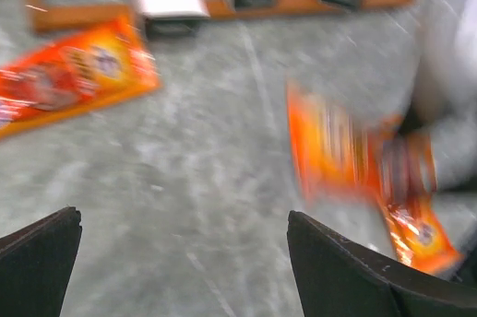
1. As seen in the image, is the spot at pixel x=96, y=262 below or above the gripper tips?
below
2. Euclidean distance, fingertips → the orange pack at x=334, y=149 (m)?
roughly 0.157 metres
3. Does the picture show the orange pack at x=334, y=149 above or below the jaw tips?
above
